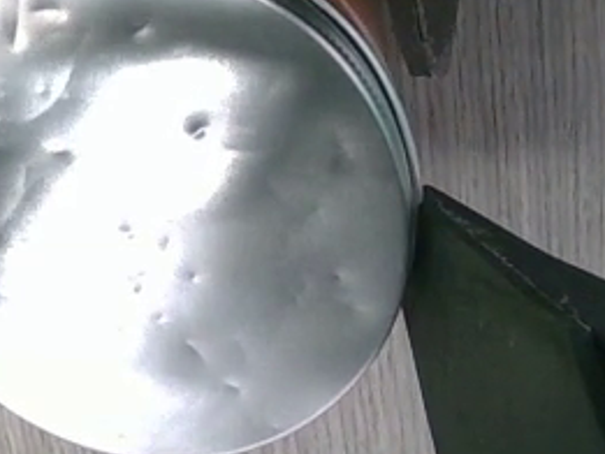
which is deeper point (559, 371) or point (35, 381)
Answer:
point (35, 381)
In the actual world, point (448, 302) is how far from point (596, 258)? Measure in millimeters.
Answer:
100
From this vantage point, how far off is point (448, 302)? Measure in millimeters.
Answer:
127
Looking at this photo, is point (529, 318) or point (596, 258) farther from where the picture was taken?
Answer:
point (596, 258)
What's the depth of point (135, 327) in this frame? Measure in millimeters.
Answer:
136
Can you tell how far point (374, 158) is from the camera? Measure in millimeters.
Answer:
124
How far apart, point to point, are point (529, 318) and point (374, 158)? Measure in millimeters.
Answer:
31
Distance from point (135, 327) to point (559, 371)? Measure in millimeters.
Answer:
64
